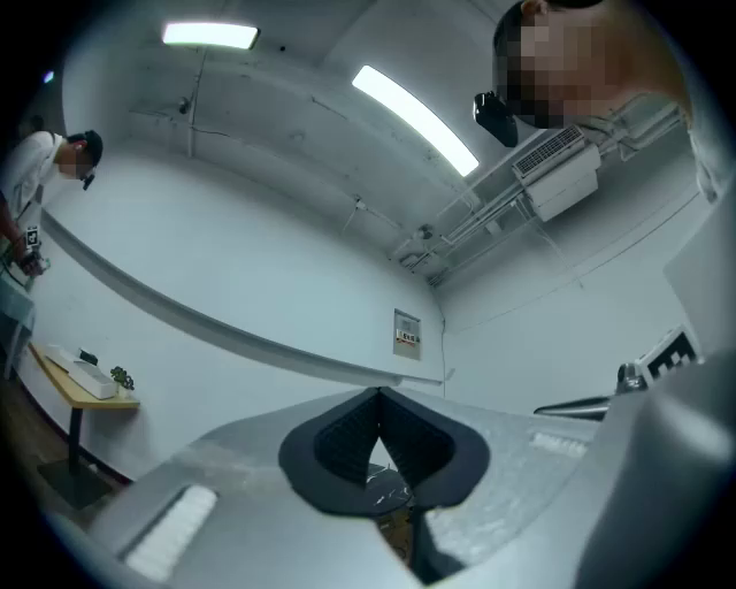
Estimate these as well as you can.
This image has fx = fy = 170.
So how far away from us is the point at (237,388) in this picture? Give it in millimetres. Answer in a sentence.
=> From the viewpoint of this photo, the point at (237,388) is 953mm away.
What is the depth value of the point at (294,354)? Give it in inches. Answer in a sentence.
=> The point at (294,354) appears at a camera distance of 50.8in.
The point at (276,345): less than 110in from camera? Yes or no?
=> yes
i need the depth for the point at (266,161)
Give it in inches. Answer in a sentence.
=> The distance from the camera to the point at (266,161) is 56.4in.
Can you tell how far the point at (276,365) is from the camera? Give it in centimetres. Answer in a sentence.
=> The distance between the lens and the point at (276,365) is 117.8cm.
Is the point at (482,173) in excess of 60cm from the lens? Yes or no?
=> yes
